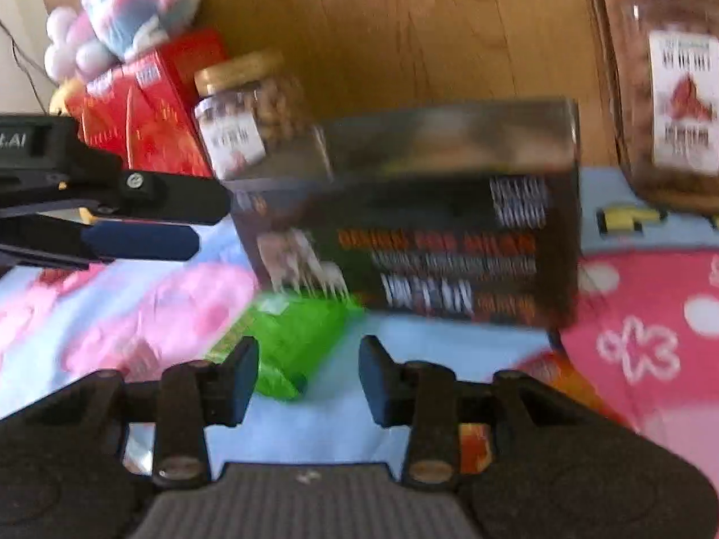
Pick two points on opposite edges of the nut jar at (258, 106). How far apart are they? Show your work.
Physical span ≈ 10.2 cm
Opposite edges: (199, 129), (302, 91)
Apparent span = √((302 − 199)² + (129 − 91)²) = 110 px
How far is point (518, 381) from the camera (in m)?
0.081
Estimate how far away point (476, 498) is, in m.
0.048
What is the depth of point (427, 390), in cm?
8.2
